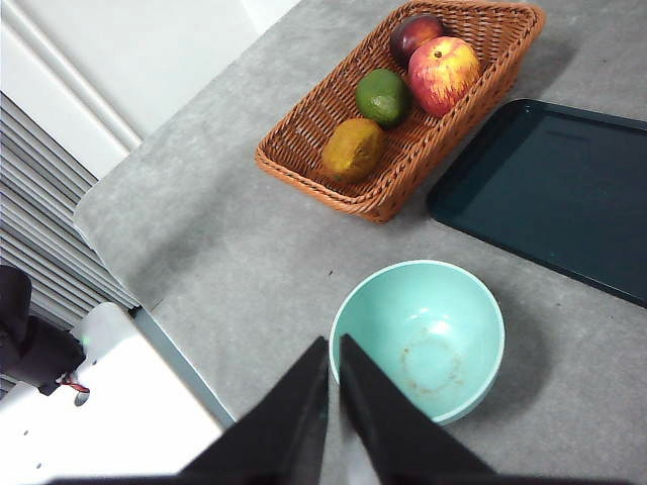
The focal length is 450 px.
Say the depth of the spot at pixel (483,237). Use a full sentence.
Answer: The estimated depth of the spot at pixel (483,237) from the camera is 39.0 centimeters.
how far away is the spot at pixel (503,165) from the red-yellow apple at (444,74)
Use a full sentence.
Answer: The direct distance between the red-yellow apple at (444,74) and the spot at pixel (503,165) works out to 10.4 centimeters.
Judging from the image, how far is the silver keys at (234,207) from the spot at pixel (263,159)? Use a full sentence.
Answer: The camera can't see the silver keys from here.
What's the distance from my viewpoint to the green fruit? Use a full sentence.
Answer: As far as I can tell, the green fruit is 47.7 centimeters from the camera.
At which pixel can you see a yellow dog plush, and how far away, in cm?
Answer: I can't spot any yellow dog plush.
What's the z-distance of the black tray at (551,186) from the camera? Use a full sentence.
Answer: The depth at the black tray at (551,186) is 39.6 centimeters.
Give the pixel coordinates of a yellowish-brown fruit.
Answer: (353,149)
